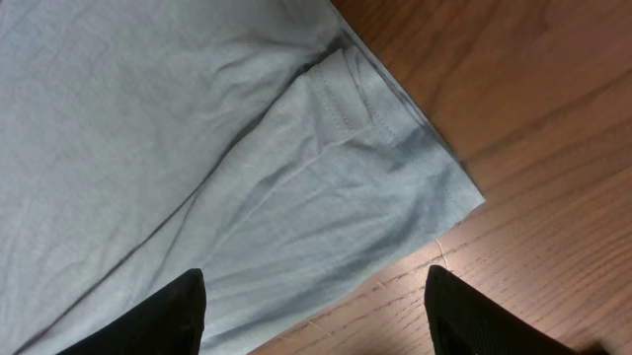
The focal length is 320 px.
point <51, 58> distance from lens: 21.3 cm
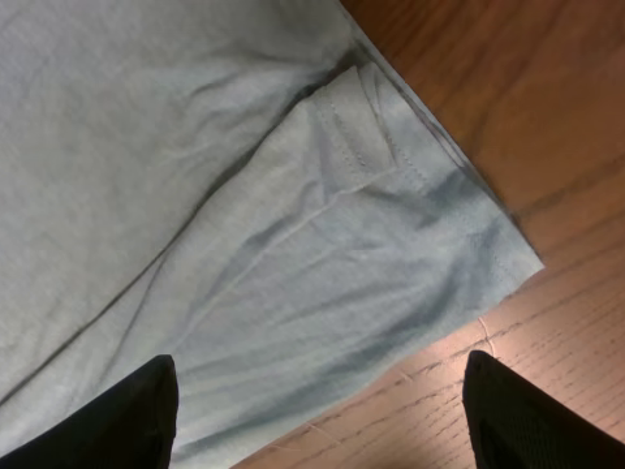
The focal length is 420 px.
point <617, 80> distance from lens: 17.8 cm
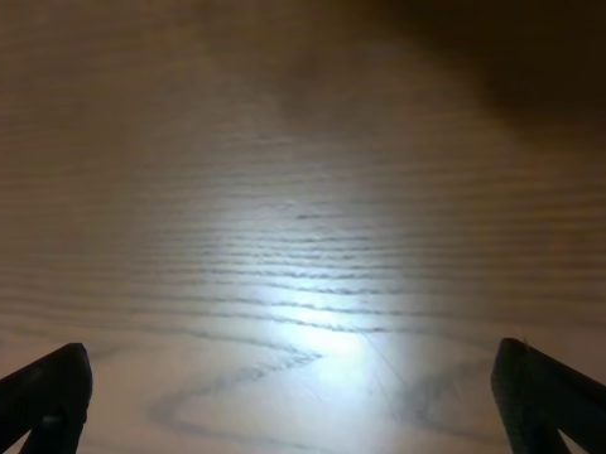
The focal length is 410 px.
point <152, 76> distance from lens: 16.8 cm
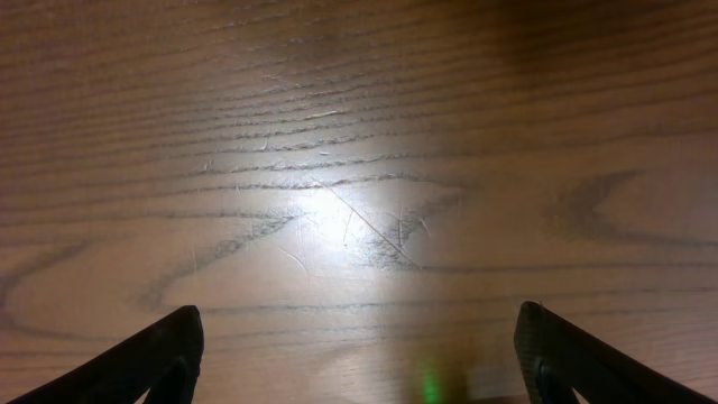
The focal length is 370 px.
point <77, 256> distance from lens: 19.2 cm
